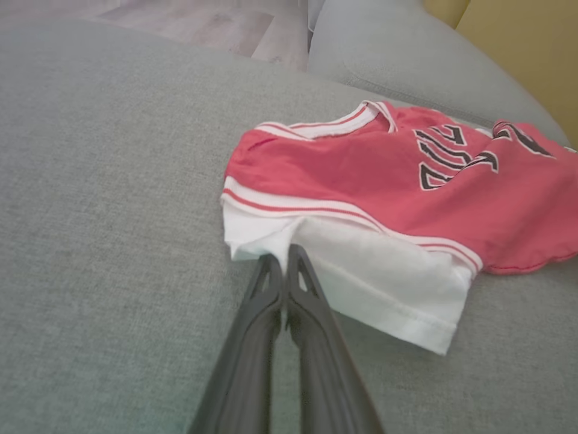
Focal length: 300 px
Prompt: I'd like the distance from the camera to pixel (x=96, y=93).
[A] 46.9 cm [B] 5.2 cm [C] 10.8 cm [D] 22.5 cm
Response: [D] 22.5 cm

Prompt: What's the camera depth reading for pixel (x=445, y=407)?
[A] 13.2 cm [B] 25.6 cm
Response: [A] 13.2 cm

Prompt: Tell me if pixel (x=73, y=44) is farther away than pixel (x=211, y=20).
[A] No [B] Yes
Response: [A] No

Prompt: In this picture, how far from the camera is pixel (x=147, y=318)?
[A] 12.7 cm [B] 24.5 cm
Response: [A] 12.7 cm

Prompt: am i right that pixel (x=279, y=111) is further from camera than pixel (x=232, y=22)
[A] No [B] Yes
Response: [A] No

Prompt: Give the 3D distance separating pixel (x=232, y=22) and pixel (x=73, y=44).
[A] 171.7 cm [B] 303.6 cm [C] 97.1 cm
Response: [A] 171.7 cm

